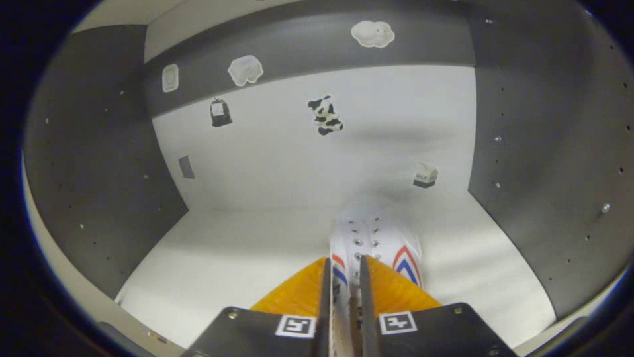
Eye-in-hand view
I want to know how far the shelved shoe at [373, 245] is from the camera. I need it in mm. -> 177 mm
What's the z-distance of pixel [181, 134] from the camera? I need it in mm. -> 287 mm
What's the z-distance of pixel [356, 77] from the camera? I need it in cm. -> 22.0 cm
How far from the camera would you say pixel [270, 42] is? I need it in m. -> 0.206 m
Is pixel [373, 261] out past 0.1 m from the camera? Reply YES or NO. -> YES
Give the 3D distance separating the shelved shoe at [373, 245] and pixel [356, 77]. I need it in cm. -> 20.6 cm
